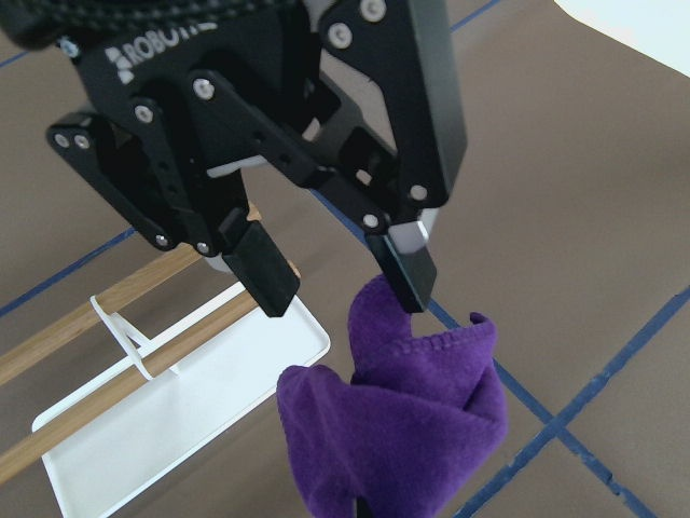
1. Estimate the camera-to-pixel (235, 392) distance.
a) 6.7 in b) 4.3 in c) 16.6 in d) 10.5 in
c
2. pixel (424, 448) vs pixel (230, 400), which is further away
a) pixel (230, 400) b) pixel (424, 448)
a
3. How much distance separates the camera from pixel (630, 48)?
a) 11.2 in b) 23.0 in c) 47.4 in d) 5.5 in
b
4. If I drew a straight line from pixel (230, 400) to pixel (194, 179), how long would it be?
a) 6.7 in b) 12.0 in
b
